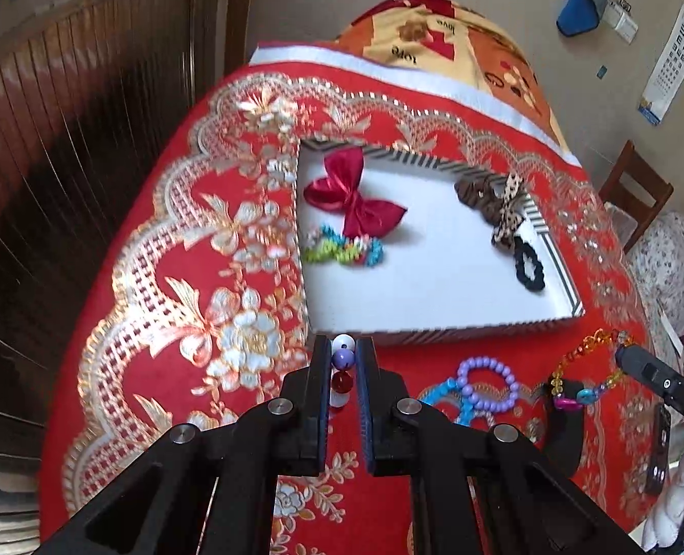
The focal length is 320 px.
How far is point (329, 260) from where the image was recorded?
0.29 m

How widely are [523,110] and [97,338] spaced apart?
2.490 feet

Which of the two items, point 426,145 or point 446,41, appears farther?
point 446,41

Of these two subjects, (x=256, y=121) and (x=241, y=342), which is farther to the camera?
(x=256, y=121)

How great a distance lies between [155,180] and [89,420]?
25.5 cm

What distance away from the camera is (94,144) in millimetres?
304

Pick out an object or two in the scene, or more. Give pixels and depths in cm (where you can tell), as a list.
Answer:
- red bow (352, 196): 31.3 cm
- striped tray (447, 334): 25.1 cm
- purple bracelet (485, 383)
- small beaded band (345, 250)
- multicoloured bead bracelet (343, 358)

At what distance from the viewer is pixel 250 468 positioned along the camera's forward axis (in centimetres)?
5.9

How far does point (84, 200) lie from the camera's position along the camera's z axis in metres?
0.32

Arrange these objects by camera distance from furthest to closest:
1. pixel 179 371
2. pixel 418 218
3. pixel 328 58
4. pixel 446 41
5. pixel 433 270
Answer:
pixel 446 41
pixel 328 58
pixel 418 218
pixel 433 270
pixel 179 371

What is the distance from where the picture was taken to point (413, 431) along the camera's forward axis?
74 millimetres

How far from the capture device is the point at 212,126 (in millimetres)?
360

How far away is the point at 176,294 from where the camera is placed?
24.1 centimetres

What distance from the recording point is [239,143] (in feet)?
1.16

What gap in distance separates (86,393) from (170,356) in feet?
0.28

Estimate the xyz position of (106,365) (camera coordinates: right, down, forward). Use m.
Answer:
(-0.188, 0.071, 0.194)

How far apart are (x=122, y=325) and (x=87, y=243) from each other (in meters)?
0.24

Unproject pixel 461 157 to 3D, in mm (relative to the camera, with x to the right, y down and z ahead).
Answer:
(190, -189, 450)
